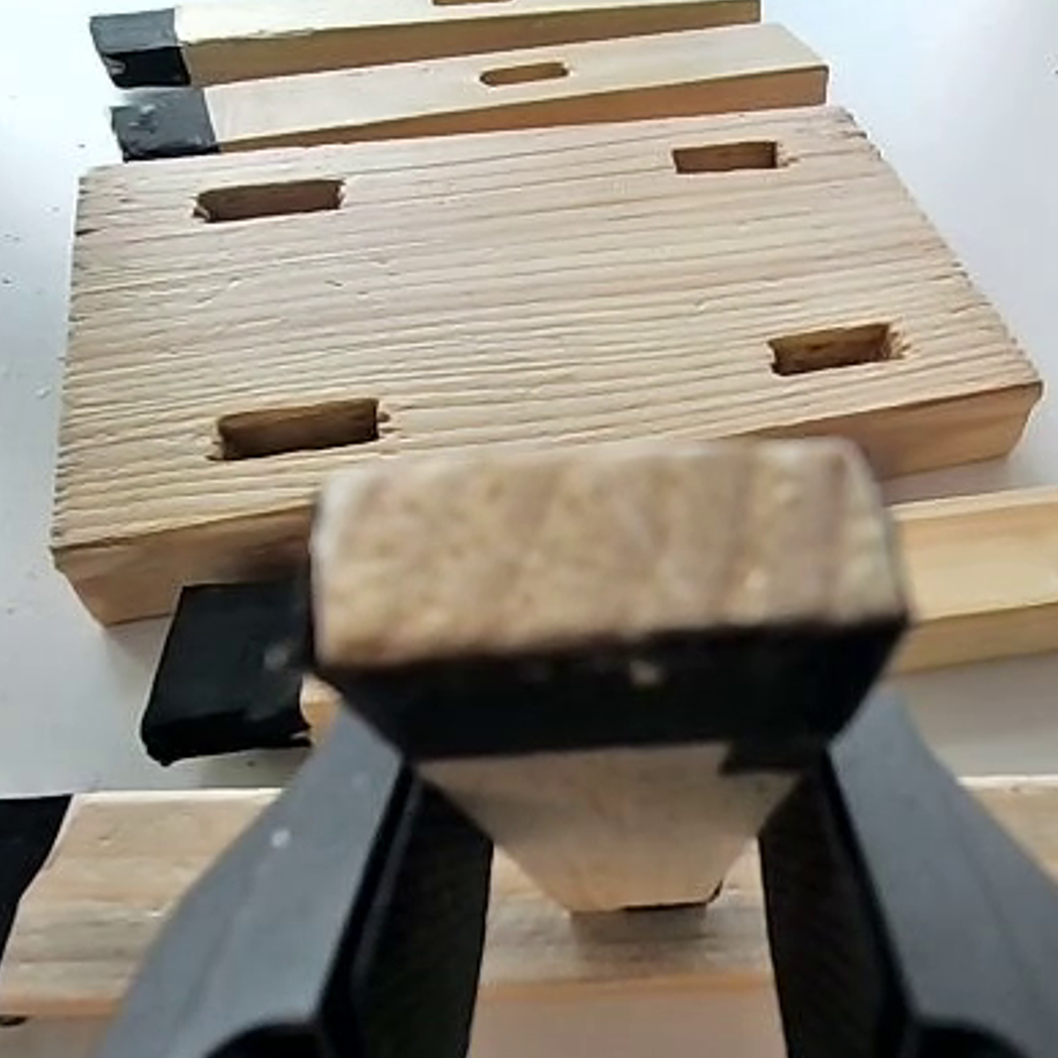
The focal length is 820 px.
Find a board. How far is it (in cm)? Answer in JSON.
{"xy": [301, 314], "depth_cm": 20.3}
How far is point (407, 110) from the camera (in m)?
0.256
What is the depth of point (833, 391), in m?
0.199
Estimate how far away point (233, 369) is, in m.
0.192
